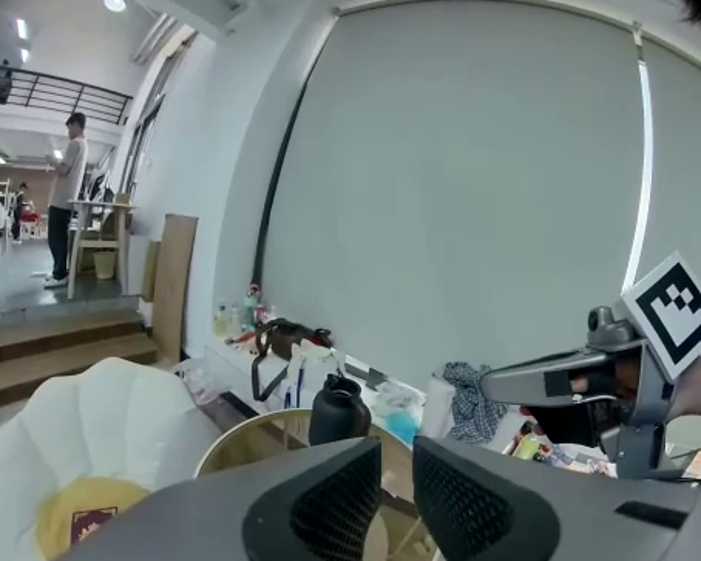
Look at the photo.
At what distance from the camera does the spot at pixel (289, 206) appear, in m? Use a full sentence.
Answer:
In this image, the depth of the spot at pixel (289, 206) is roughly 1.284 metres.
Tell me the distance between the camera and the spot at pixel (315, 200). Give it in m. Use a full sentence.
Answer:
Looking through the camera, the spot at pixel (315, 200) is about 1.180 metres away.
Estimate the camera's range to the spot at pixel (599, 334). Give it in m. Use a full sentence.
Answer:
From where the picture was taken, the spot at pixel (599, 334) is about 0.123 metres away.
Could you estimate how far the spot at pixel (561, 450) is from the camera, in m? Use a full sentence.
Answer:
The spot at pixel (561, 450) lies at roughly 0.439 metres from the camera.
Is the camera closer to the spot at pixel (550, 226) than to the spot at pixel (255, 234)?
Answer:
yes
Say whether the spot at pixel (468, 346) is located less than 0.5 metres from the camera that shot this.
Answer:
no
